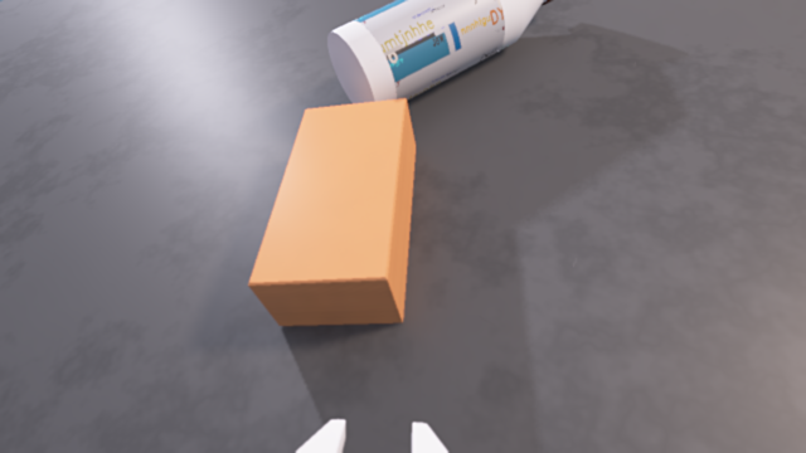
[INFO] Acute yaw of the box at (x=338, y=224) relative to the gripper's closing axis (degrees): 88
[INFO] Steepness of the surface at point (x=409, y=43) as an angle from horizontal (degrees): 54
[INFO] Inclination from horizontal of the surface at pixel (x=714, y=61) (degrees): 0
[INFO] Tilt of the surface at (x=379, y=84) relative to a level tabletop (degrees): 82
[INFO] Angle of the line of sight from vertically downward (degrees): 41
